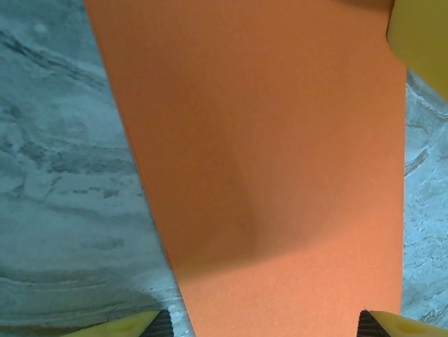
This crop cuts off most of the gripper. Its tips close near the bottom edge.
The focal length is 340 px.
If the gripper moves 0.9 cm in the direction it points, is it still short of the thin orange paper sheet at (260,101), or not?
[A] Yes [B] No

[A]

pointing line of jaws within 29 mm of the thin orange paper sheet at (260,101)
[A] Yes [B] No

[B]

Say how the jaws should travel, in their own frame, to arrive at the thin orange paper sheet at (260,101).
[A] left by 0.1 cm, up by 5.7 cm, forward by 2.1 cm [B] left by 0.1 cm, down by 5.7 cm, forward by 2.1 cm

[A]

